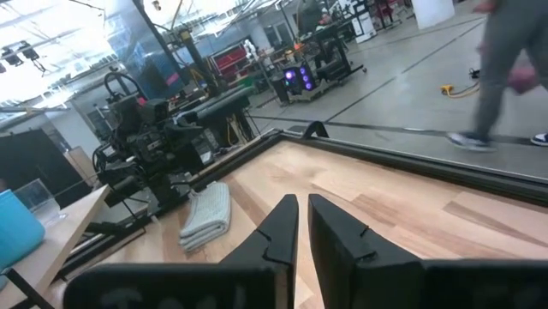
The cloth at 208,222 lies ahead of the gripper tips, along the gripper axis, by 34.0 cm.
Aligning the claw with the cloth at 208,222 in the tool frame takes 13.3 cm left and 23.8 cm down.
